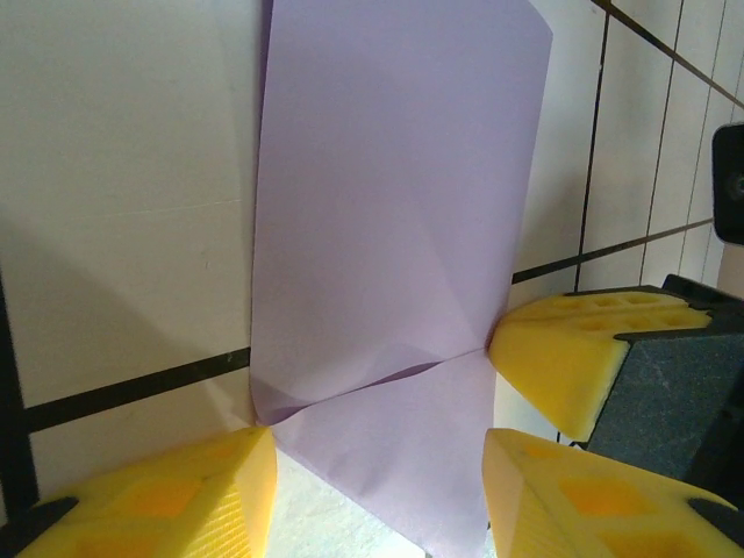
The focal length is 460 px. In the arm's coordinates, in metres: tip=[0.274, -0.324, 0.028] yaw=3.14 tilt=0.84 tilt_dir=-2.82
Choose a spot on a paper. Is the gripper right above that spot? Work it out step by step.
Paper: at (401, 105)
Going straight down, the gripper lands at: (319, 418)
Gap right in the picture ≈ 0.026 m
Gap up in the picture ≈ 0.071 m
Picture right, in the arm's axes = (cos(yaw), sin(yaw)) = (cos(3.14), sin(3.14)) = (-1.000, 0.002)
Picture up, in the arm's axes = (-sin(yaw), cos(yaw)) = (-0.002, -1.000)
Move = gap right × picture right + gap up × picture up = 0.026 × (-1.000, 0.002) + 0.071 × (-0.002, -1.000) = (-0.026, -0.071) m
Target = tip + move = (0.274, -0.324) + (-0.026, -0.071) = (0.248, -0.395) m
Length of the move = √((-0.026)² + (-0.071)²) = 0.076 m
Lined up (within 0.02 m)? 0.076 ≥ 0.02, so no
